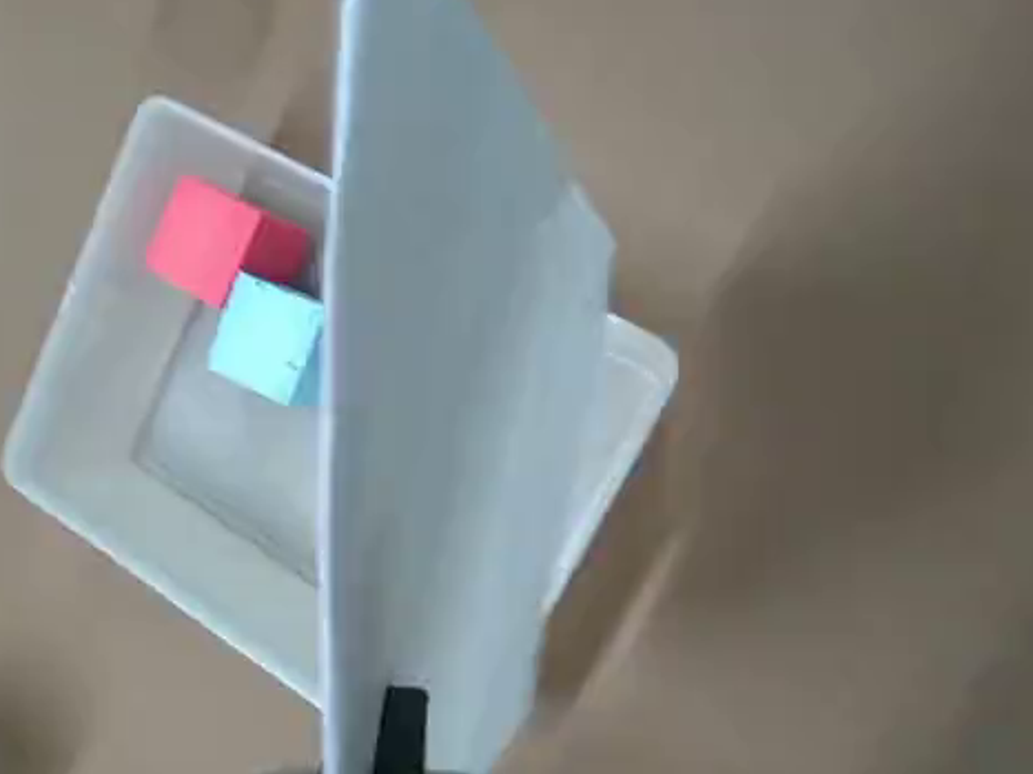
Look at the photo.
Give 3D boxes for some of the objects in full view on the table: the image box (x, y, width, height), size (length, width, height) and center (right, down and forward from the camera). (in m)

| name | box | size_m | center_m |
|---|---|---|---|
| pink object | [146, 177, 164, 131] | [0.069, 0.061, 0.064] | [-0.170, -0.082, 0.519] |

